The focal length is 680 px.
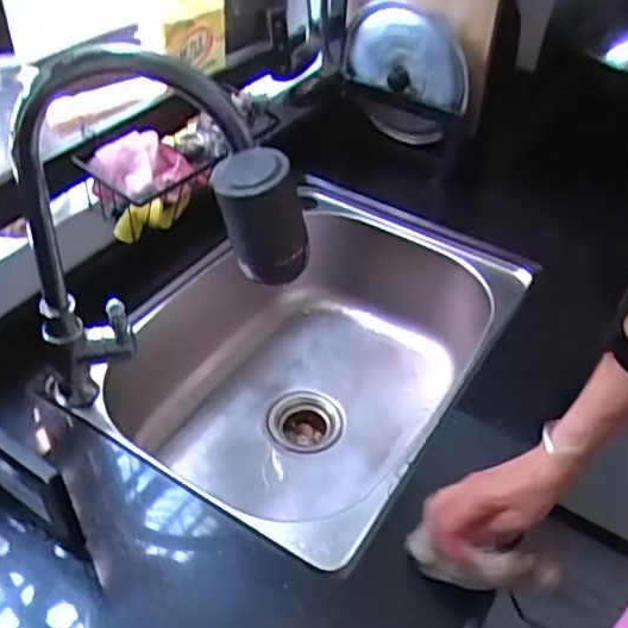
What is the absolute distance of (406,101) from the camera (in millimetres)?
1080

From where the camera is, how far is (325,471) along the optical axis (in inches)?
37.91

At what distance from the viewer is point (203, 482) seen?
0.916 meters

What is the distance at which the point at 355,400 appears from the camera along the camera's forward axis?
1042 mm

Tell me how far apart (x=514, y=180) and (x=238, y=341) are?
0.517 meters

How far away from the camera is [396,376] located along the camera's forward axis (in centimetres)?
107.4

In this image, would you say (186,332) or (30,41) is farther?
(30,41)

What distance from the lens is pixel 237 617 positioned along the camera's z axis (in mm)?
587

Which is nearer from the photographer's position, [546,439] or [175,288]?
[546,439]

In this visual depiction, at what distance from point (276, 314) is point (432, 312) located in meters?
0.288

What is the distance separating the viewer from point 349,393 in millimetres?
1050

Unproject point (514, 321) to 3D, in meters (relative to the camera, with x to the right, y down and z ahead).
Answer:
(0.264, 0.010, 0.903)

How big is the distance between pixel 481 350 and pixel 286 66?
500 millimetres

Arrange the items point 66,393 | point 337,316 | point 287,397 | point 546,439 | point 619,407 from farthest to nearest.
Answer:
point 337,316 > point 287,397 > point 66,393 > point 546,439 > point 619,407

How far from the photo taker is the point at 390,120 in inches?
44.60

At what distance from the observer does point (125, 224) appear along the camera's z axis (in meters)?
0.737

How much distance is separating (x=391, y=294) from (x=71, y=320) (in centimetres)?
57.5

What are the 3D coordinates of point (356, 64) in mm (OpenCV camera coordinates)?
(68, -403, 1107)

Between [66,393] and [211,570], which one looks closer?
[211,570]

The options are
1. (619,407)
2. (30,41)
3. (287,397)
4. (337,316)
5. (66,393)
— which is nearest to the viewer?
(619,407)

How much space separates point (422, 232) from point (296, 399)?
31.8 cm

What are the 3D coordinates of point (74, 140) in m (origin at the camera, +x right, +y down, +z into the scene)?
(-0.264, -0.191, 0.750)

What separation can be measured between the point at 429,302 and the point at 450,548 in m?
0.598
